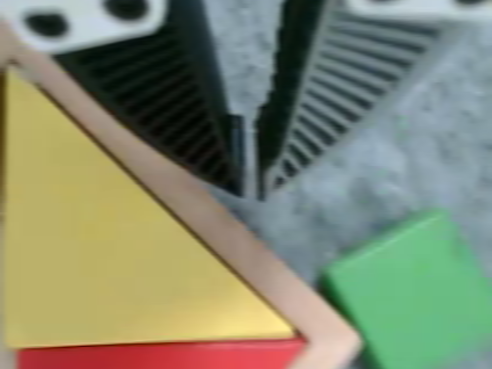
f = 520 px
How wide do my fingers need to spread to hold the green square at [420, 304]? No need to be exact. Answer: I'd estimate 3cm.
